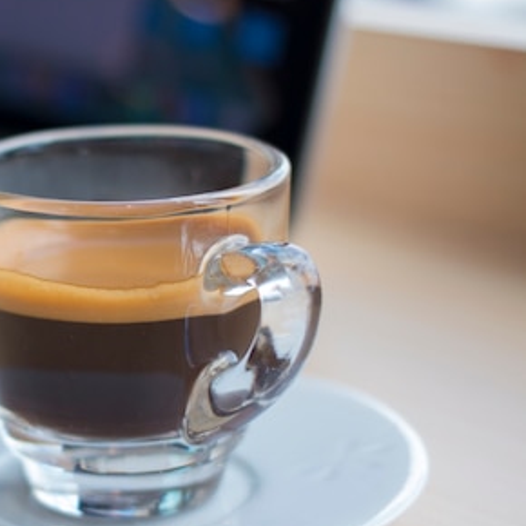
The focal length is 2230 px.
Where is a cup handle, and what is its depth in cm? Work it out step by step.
Position in the image: (272, 334)
Edge pixels: (213, 436), (283, 243)
Span in pixels = sqrt((283 - 213)^2 + (436 - 243)^2) = 205 px
Physical span ≈ 3.8 cm
Distance from the camera = focal length * physical span / span in pixels = 2230 * 3.8 / 205 = 41.3 cm
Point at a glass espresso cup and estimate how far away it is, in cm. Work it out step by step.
Position in the image: (129, 303)
Edge pixels: (115, 126), (147, 514)
Span in pixels = sqrt((147 - 115)^2 + (514 - 126)^2) = 389 px
Physical span ≈ 7.4 cm
Distance from the camera = focal length * physical span / span in pixels = 2230 * 7.4 / 389 = 42.4 cm
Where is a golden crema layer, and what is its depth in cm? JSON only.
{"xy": [100, 269], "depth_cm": 41.6}
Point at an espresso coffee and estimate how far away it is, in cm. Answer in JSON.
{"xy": [100, 321], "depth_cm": 41.8}
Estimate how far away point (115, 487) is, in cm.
43.1
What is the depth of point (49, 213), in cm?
41.4
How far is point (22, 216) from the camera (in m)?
0.419
